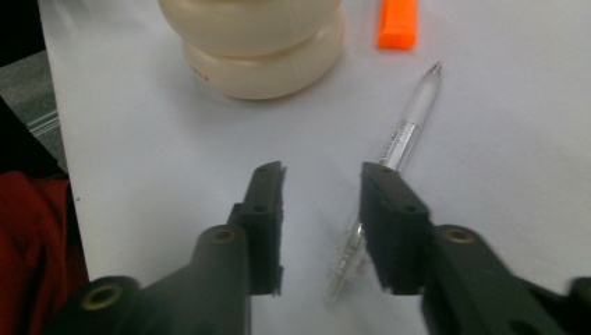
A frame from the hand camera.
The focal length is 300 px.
Estimate the distance between the camera and pixel [191, 138]. Answer in cm. Reply in plain English. The camera sees pixel [191, 138] at a depth of 18.0cm.
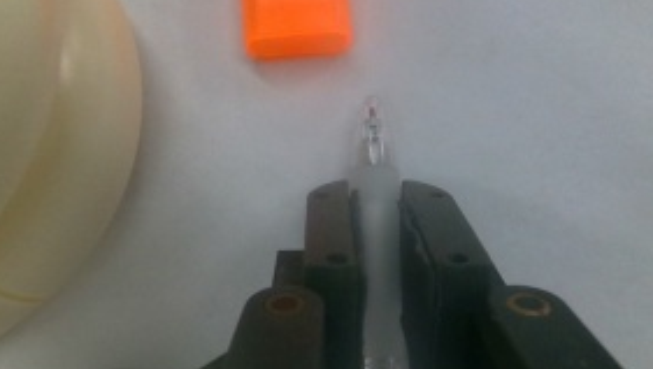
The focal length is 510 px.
Estimate the distance between the camera and pixel [479, 147]. Answer in cm. Reply in plain English. The camera sees pixel [479, 147] at a depth of 11.5cm.
